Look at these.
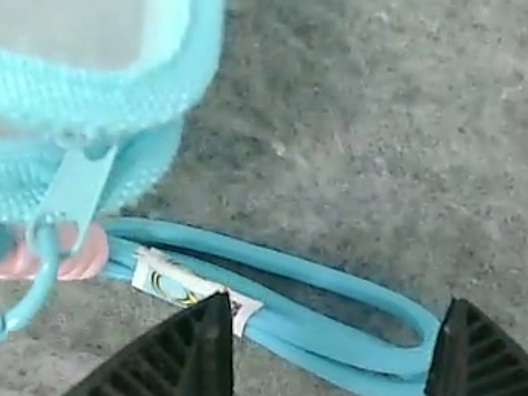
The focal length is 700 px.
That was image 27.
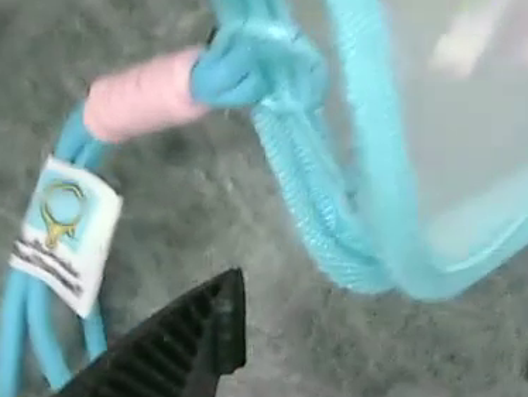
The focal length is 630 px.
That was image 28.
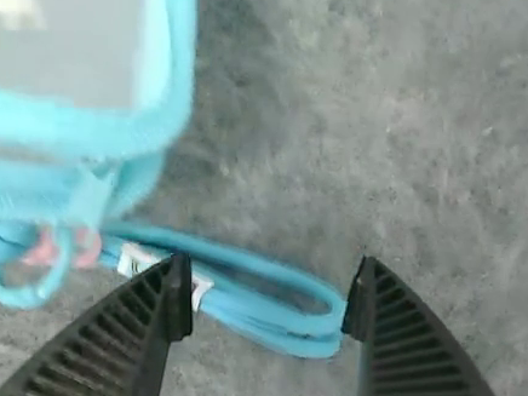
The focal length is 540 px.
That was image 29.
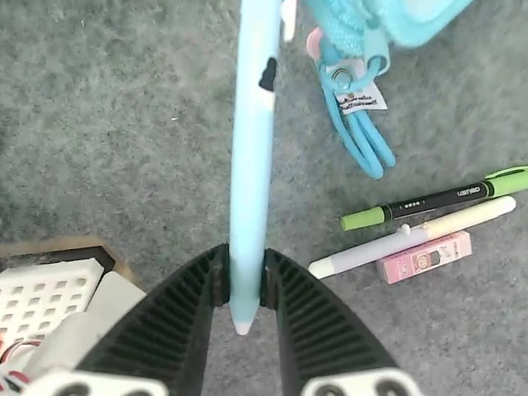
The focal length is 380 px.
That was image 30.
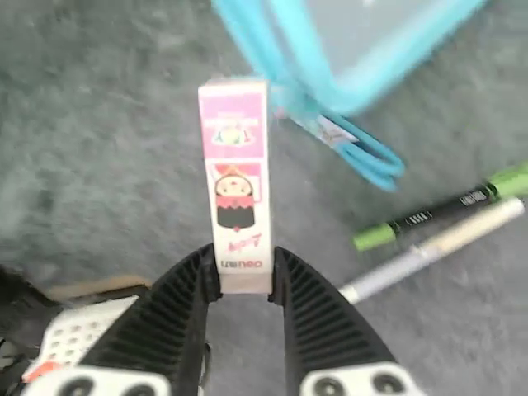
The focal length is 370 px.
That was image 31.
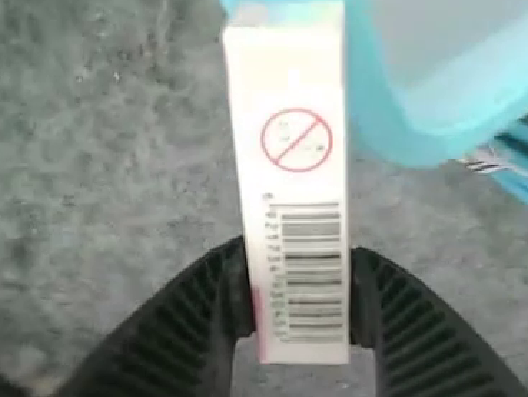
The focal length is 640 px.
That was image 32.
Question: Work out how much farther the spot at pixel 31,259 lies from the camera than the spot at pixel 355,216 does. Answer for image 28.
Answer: 2.3 cm.

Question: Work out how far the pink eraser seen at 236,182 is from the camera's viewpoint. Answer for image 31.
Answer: 11.0 cm.

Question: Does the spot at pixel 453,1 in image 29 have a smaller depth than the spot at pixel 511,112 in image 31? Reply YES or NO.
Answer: YES.

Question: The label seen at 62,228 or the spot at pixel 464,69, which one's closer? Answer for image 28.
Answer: The label seen at 62,228.

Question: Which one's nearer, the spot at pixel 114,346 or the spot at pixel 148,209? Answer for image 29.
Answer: The spot at pixel 114,346.

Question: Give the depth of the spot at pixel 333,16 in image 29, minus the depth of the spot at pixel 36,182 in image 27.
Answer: 7.3 cm.

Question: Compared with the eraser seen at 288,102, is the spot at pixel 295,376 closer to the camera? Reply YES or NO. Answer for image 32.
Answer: NO.

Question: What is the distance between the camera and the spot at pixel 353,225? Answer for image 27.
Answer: 17.8 cm.

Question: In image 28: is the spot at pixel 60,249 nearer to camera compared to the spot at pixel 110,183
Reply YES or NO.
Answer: YES.

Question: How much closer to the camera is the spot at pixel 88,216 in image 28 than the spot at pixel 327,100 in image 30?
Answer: 6.9 cm.

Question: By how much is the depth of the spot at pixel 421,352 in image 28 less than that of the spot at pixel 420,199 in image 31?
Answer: 4.0 cm.

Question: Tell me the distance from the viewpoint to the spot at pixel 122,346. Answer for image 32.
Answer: 10.1 cm.

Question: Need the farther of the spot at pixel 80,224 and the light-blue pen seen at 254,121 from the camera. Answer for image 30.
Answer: The spot at pixel 80,224.

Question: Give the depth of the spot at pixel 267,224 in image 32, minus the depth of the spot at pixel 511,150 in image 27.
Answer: -6.7 cm.

